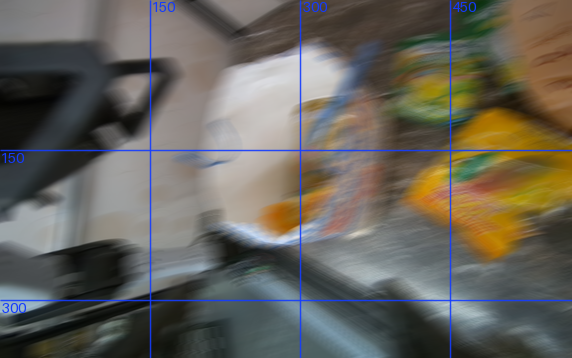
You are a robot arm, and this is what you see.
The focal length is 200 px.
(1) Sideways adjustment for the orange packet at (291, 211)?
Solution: Just about 1.3 centimetres to the right.
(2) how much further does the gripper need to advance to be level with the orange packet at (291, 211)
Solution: Roughly 22.6 centimetres ahead of the tips.
